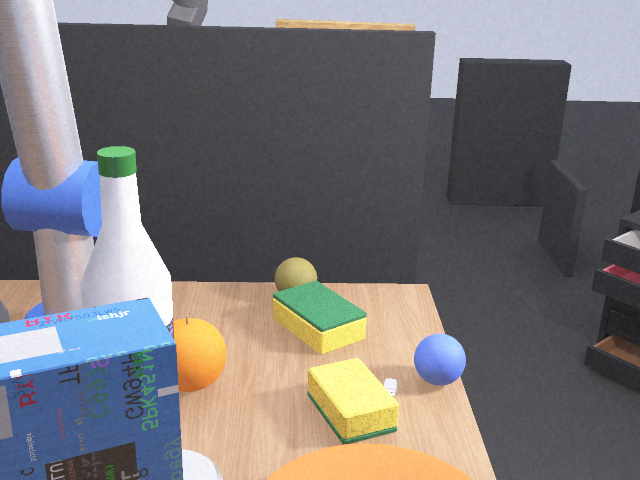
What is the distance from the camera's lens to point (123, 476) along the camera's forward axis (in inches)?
16.36

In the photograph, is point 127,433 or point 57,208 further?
point 57,208

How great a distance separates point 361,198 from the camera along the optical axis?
48.19 inches

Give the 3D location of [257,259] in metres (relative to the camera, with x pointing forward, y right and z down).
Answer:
(1.260, -0.100, 0.031)

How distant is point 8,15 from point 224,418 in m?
0.442

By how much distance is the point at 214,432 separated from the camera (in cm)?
78.8

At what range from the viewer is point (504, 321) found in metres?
2.447

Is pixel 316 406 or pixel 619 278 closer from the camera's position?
pixel 316 406

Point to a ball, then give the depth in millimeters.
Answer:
(294, 273), 1020 millimeters

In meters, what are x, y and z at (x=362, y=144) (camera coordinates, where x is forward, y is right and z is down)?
(1.190, 0.064, -0.144)

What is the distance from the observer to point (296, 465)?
0.715 metres

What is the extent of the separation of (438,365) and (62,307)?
1.395 feet

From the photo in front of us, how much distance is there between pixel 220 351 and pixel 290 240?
1.426ft

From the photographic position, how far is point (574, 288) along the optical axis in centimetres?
267.2

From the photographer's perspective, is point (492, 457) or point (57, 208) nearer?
point (57, 208)

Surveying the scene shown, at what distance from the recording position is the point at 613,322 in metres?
2.198

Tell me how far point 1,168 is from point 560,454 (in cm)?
138.7

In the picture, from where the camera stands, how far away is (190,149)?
1184 mm
